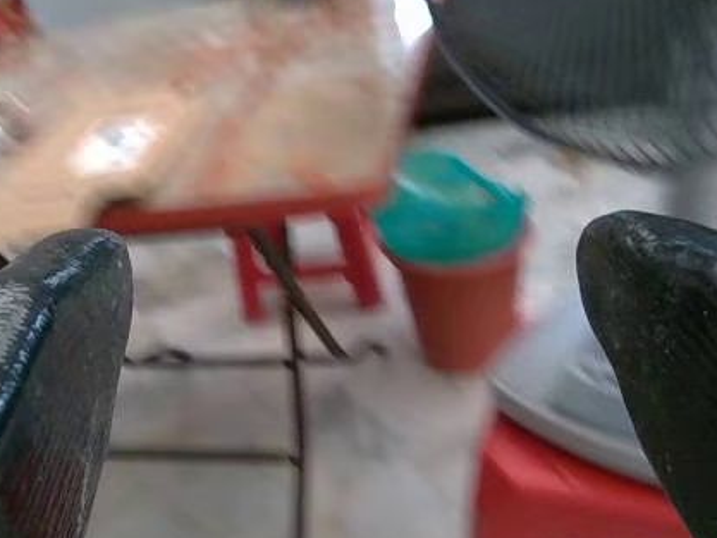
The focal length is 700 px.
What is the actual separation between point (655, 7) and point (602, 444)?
322 mm

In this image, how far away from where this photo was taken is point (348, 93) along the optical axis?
0.595 m

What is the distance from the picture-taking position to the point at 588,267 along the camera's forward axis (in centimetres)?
10.0

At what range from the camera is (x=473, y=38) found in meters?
0.472

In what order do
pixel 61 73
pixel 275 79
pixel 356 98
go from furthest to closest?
pixel 61 73
pixel 275 79
pixel 356 98

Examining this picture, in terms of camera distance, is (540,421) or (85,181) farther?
(540,421)

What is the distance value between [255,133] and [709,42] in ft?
1.025

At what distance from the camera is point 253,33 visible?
882 millimetres

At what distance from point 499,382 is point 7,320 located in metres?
0.611

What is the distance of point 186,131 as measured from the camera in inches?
22.86

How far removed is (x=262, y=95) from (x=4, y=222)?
271mm

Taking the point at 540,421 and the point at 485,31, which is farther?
the point at 540,421

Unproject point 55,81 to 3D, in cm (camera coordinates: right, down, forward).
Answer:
(-39.6, -24.5, 89.4)

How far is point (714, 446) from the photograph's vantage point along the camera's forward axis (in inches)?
2.87

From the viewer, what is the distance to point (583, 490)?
22.11 inches

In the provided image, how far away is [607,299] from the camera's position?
9.3cm

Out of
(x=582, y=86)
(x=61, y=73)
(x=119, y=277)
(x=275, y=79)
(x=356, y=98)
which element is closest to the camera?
(x=119, y=277)

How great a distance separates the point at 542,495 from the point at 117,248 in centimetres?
54.9

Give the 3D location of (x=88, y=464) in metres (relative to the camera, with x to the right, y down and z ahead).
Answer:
(-0.030, 0.022, 0.075)

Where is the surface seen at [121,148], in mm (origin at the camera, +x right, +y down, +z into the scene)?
(-192, -97, 554)

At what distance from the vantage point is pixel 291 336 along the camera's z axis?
3.345ft

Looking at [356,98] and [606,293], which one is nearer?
[606,293]

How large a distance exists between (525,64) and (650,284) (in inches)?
15.87
